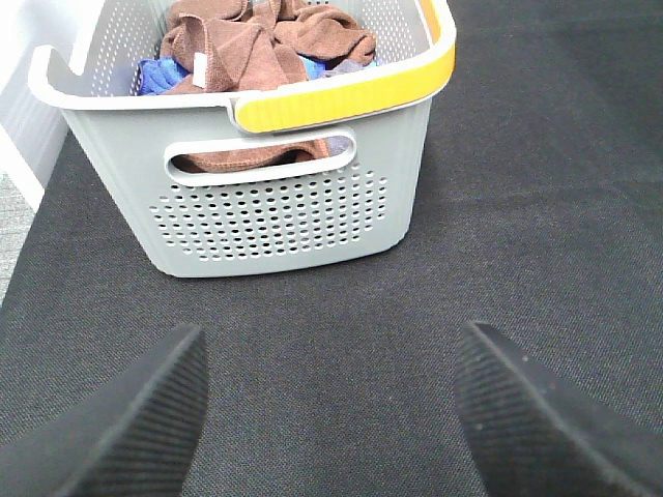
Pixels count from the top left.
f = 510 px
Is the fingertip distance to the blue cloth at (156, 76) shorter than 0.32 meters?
No.

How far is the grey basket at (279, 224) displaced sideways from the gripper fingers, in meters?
Something like 0.034 meters to the left.

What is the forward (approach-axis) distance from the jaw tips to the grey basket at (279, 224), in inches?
10.1 inches from the fingertips.

